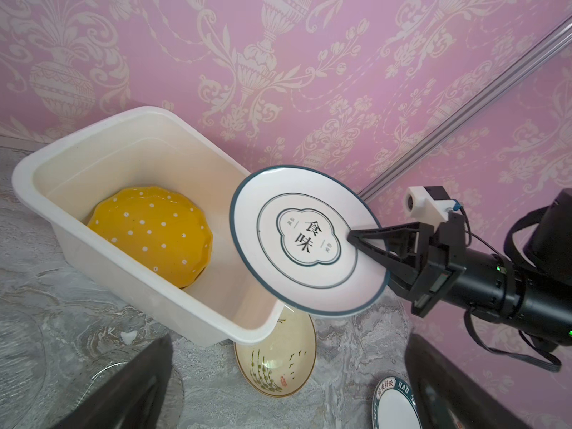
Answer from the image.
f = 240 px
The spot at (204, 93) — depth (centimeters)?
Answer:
46.5 cm
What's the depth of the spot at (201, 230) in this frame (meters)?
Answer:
0.483 m
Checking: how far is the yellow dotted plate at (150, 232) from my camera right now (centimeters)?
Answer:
43.4 cm
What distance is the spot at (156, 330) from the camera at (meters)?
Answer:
0.393 m
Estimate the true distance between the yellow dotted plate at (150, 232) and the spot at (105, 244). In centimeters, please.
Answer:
18.8 cm
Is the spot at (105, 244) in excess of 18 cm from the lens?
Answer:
yes
